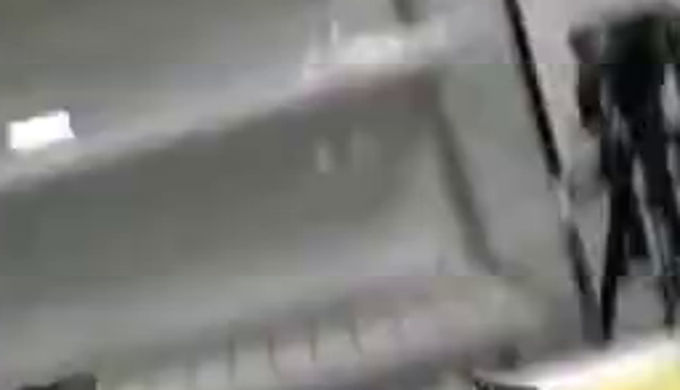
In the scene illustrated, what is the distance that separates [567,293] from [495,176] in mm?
244

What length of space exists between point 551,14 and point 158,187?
0.819m

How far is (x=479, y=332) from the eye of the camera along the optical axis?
3.685 ft

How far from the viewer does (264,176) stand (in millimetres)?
1479

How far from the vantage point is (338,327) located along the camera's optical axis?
4.122 feet

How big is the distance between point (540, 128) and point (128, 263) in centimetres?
74.2

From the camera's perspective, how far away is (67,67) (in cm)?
146.8

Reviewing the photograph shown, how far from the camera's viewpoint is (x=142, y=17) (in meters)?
1.483

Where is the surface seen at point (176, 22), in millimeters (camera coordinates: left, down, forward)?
(284, -299, 1491)

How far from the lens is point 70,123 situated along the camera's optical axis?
1.470 meters

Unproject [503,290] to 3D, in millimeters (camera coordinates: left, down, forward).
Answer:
(-214, 128, 1221)

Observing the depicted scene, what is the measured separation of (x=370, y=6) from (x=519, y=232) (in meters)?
0.520

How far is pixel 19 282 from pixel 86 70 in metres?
0.383

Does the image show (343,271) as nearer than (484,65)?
No

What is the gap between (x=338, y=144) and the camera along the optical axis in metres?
1.490

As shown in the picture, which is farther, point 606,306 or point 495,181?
point 606,306

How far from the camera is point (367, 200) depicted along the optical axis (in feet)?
4.910

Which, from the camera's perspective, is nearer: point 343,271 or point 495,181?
point 495,181

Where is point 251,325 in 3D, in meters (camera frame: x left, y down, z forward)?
(0.145, 0.206, 1.393)

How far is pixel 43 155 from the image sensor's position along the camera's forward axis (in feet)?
3.557

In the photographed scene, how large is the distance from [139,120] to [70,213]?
420 millimetres
